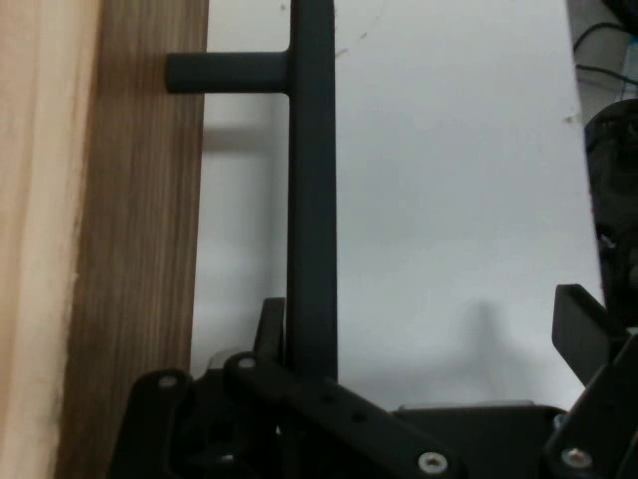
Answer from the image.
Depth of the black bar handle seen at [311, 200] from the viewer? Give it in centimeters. About 16 cm.
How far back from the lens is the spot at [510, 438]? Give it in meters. About 0.11 m.
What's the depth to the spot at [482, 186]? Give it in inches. About 10 in.
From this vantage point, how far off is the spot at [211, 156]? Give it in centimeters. About 26 cm.
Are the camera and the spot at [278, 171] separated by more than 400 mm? No.
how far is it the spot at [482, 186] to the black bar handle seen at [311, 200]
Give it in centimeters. About 11 cm.
